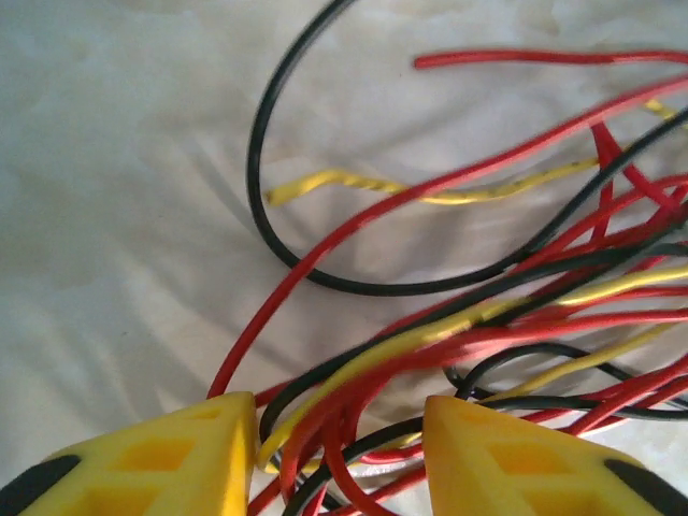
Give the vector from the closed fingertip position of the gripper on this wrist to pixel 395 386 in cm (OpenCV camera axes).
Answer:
(1.5, 0.0, 2.1)

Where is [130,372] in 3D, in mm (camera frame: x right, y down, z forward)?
(-50, 27, 102)

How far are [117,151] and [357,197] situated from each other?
0.195 feet

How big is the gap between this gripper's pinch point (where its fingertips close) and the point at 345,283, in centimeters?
3.3

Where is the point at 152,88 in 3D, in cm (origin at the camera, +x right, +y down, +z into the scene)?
(-4.4, -4.2, 10.1)

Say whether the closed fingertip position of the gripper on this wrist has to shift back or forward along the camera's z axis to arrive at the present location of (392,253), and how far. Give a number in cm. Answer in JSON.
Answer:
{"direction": "forward", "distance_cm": 2.0}

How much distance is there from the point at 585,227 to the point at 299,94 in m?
0.085

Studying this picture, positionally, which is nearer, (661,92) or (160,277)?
(160,277)

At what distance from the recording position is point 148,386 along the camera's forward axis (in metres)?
0.103

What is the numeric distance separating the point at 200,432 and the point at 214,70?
8.3 cm

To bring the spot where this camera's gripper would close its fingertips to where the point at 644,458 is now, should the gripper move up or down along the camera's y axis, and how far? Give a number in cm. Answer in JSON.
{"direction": "down", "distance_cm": 2.8}

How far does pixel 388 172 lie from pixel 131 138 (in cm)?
6.4

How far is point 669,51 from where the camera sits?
0.129 m

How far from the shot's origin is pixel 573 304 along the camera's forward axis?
0.315 feet

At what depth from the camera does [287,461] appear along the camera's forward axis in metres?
0.084

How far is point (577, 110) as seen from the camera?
4.88 inches

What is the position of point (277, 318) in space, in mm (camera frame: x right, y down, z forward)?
(-15, 15, 108)

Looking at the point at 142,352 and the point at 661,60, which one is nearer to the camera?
the point at 142,352

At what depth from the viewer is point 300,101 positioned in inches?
4.25

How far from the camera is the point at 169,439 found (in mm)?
71

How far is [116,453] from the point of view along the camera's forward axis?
2.60 inches

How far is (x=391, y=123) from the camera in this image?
0.113 metres

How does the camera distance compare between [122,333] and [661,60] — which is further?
[661,60]

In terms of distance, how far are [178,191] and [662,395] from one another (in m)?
0.146

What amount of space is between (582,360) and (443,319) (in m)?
0.065
